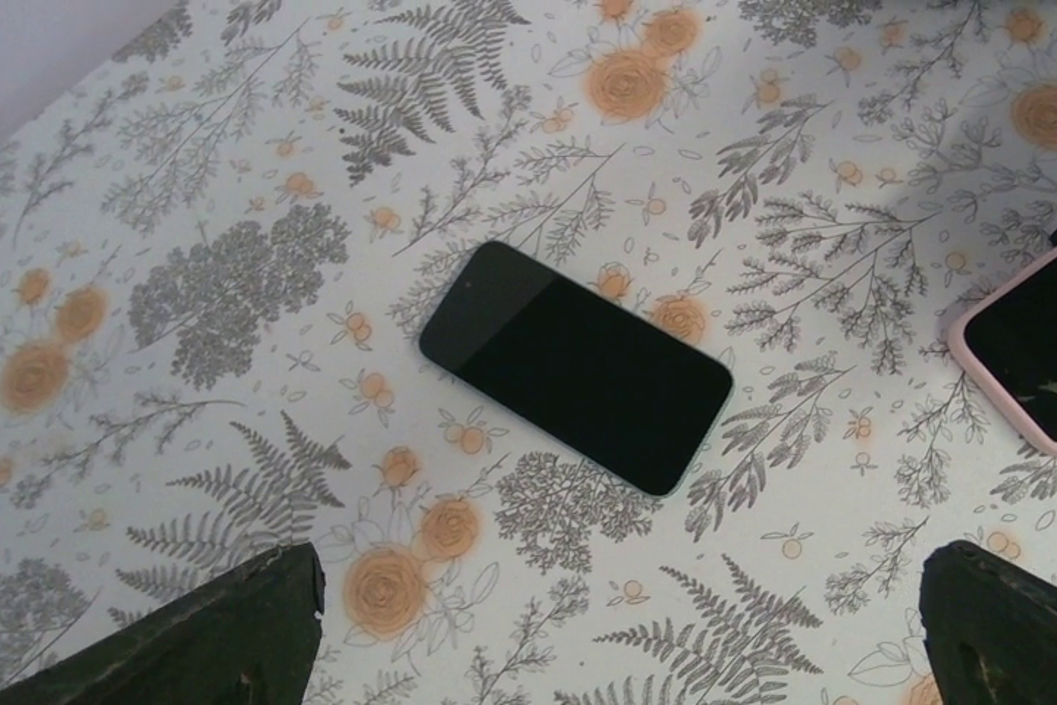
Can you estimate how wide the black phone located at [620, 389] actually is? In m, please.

0.07 meters or so.

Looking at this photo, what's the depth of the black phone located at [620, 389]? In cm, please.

The camera is 30 centimeters from the black phone located at [620, 389].

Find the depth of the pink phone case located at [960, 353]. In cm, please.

Close to 29 centimeters.

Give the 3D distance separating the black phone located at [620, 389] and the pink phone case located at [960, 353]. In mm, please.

158 millimeters or so.

